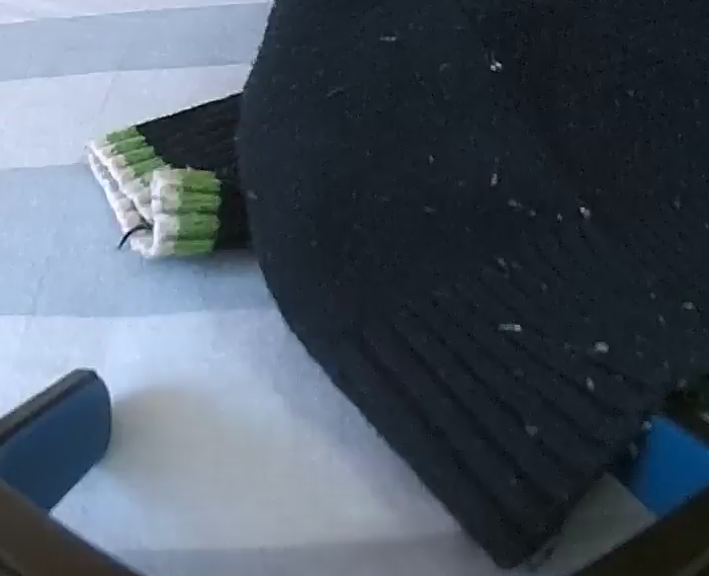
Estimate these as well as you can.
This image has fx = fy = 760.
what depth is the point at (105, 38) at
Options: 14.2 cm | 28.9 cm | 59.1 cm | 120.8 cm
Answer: 28.9 cm
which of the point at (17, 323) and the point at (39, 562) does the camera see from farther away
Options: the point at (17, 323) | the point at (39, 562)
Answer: the point at (17, 323)
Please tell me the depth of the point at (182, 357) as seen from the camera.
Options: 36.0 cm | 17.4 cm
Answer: 17.4 cm
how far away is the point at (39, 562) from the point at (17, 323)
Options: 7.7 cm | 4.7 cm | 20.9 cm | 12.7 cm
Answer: 12.7 cm
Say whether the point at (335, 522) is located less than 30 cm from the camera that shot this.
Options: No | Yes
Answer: Yes
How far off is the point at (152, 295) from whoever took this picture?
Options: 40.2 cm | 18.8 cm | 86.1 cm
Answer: 18.8 cm
